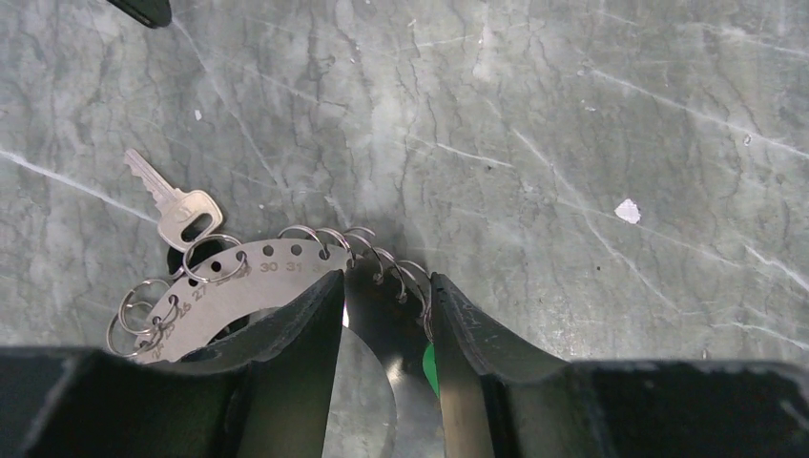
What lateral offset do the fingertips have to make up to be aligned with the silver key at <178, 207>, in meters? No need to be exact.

left: 0.09

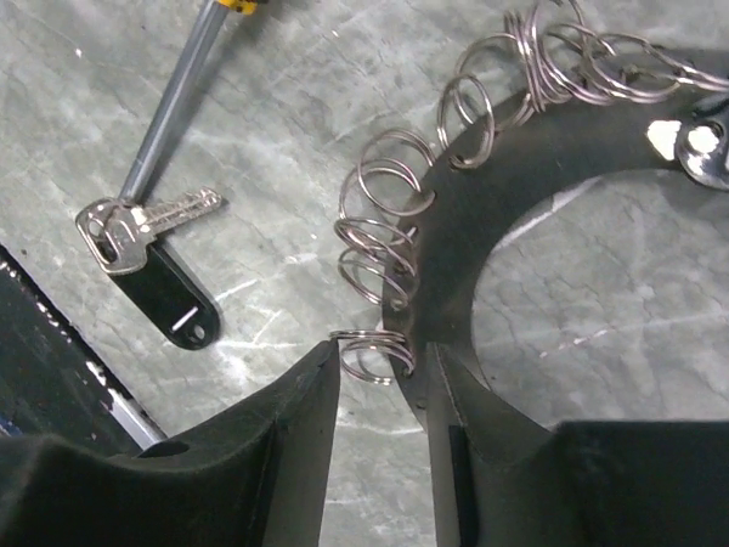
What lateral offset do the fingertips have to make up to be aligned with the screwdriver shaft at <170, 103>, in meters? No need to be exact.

left: 0.06

